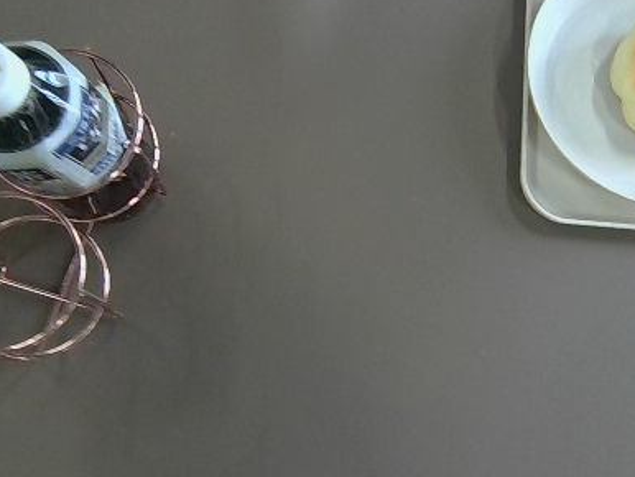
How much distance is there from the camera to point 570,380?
20.47 inches

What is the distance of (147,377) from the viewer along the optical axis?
50.3cm

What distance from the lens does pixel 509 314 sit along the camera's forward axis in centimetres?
52.6

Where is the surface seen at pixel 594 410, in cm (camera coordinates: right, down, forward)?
(18.9, 11.7, 51.7)

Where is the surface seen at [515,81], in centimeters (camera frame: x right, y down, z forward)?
(14.6, -11.5, 56.0)

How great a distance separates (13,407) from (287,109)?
10.58 inches

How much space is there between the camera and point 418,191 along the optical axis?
0.539 metres

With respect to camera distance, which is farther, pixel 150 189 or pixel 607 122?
pixel 607 122

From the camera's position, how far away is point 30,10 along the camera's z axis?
547 millimetres

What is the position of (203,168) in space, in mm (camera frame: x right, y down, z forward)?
(-79, -48, 533)

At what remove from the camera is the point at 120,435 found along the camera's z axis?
49.5 centimetres

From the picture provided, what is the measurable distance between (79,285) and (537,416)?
316 mm

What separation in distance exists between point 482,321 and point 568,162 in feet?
0.435

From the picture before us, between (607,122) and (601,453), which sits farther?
(607,122)

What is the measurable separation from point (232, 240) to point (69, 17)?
0.198 metres

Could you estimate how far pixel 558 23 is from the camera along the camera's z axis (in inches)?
21.86

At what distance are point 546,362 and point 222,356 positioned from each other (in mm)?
221

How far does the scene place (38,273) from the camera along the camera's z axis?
51.2 centimetres

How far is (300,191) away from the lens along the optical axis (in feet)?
1.752

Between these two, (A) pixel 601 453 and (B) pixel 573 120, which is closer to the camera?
(A) pixel 601 453

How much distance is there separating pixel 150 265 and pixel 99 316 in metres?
0.047
